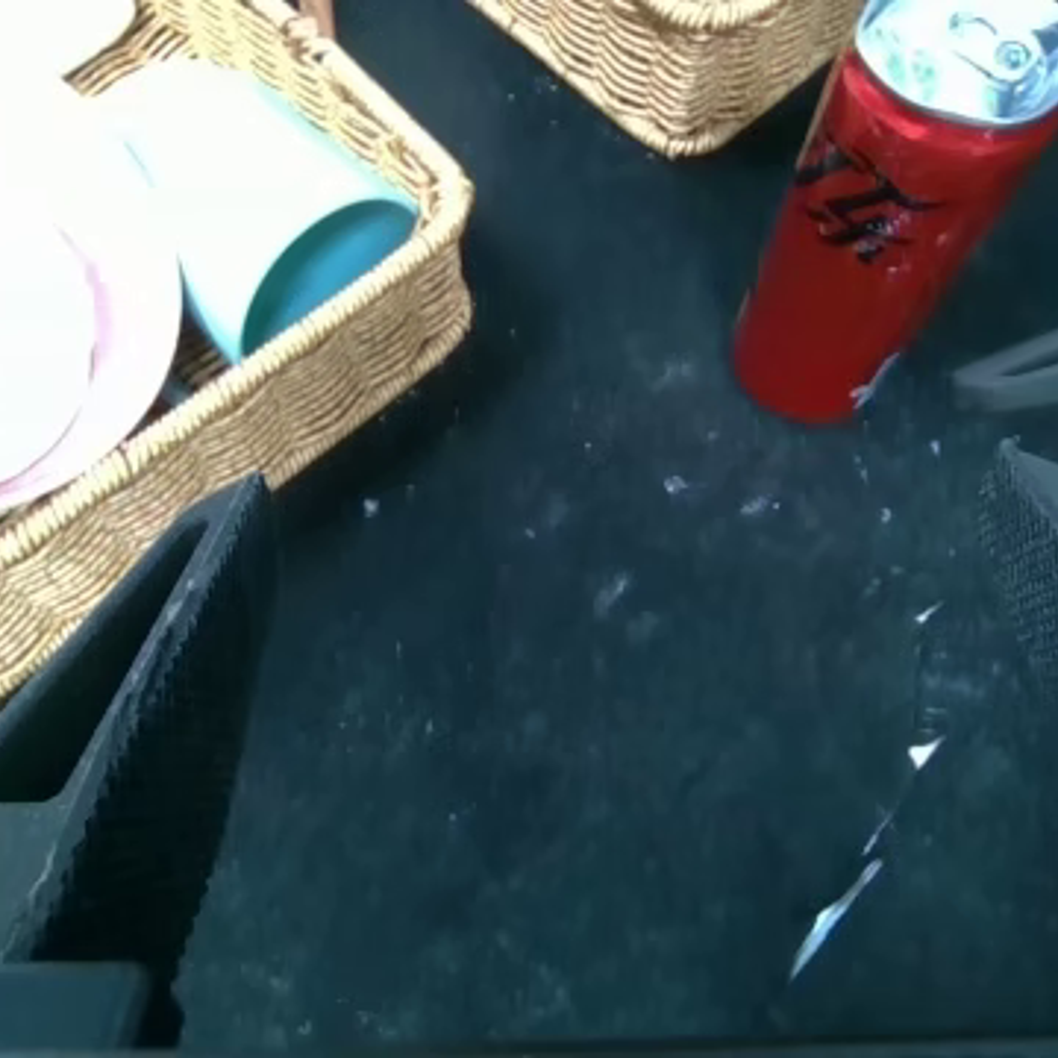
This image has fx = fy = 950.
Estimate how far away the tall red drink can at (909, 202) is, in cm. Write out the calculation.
Actual size: about 5.5 cm
Endpoints: (803, 147), (980, 240)
Size in pixels = sqrt((980 - 803)^2 + (240 - 147)^2) = 200 px
Depth = focal length * actual size / size in pixels = 950 * 5.5 / 200 = 26.1 cm
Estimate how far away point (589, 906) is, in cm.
28.7
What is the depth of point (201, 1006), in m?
0.271
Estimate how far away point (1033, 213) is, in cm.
39.6
